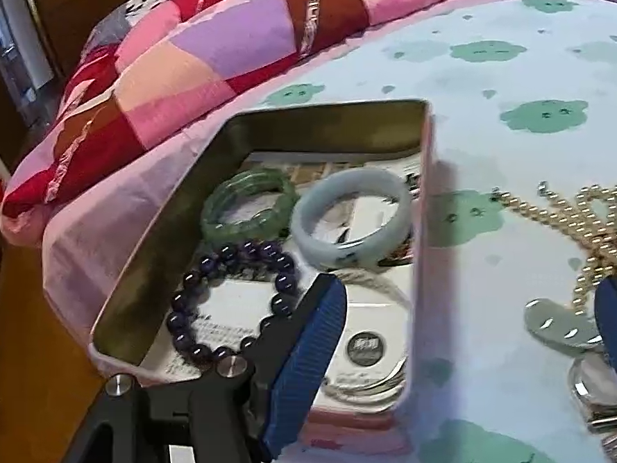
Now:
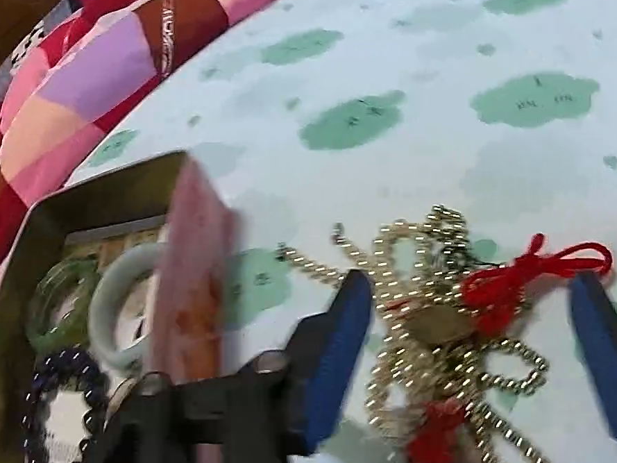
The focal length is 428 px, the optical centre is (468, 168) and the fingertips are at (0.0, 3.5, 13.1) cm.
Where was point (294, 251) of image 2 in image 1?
[509, 194]
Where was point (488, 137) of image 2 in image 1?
out of view
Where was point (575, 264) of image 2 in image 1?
out of view
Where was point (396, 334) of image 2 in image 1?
[603, 253]
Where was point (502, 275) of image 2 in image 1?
out of view
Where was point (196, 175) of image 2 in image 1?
[432, 123]
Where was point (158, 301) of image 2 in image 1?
[422, 199]
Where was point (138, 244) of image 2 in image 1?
[345, 170]
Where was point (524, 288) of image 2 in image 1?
out of view
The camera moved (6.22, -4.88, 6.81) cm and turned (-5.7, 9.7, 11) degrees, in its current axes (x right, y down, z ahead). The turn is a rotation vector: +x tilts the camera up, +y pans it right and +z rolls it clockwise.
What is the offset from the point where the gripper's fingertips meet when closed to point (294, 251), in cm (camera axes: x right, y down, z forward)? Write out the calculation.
In image 1: (509, 194)
Lens distortion: too large to triangulate
Depth ~ 18.9 cm
Right of the camera ~ -8.3 cm
Down from the camera ~ 4.0 cm
From the fingertips = (right, down, depth) - fingertips = (-8.3, 4.0, 18.9) - (0.0, 3.5, 13.1) = (-8.3, 0.5, 5.8) cm
If I closed now, would that point be between the fingertips? no
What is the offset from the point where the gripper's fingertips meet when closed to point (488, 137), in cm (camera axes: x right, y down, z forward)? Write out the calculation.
In image 1: out of view, so can't triangulate
Depth ~ 22.3 cm
Right of the camera = (x - centre x) * depth / focal length = (488 - 468) * 22.3 / 428 = 1.0 cm
Down from the camera = (y - centre y) * depth / focal length = (137 - 168) * 22.3 / 428 = -1.6 cm
From the fingertips = (right, down, depth) - fingertips = (1.0, -1.6, 22.3) - (0.0, 3.5, 13.1) = (1.0, -5.1, 9.2) cm
If I closed now, would that point be between the fingertips? no
